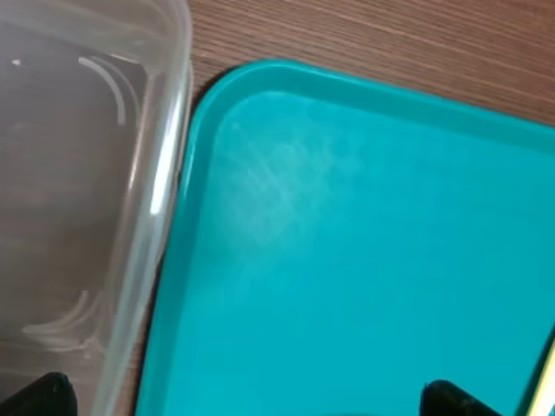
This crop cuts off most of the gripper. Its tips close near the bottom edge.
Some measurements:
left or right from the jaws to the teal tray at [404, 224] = right
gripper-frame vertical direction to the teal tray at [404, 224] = down
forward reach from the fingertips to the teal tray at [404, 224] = 19.9 centimeters
